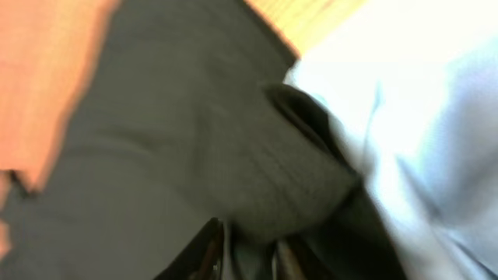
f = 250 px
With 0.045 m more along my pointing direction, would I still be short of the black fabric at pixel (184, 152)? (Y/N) Y.
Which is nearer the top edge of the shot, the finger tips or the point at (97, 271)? The finger tips.
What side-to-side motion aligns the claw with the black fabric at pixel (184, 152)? 0.047 m to the left.
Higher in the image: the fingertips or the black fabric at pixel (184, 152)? The black fabric at pixel (184, 152).
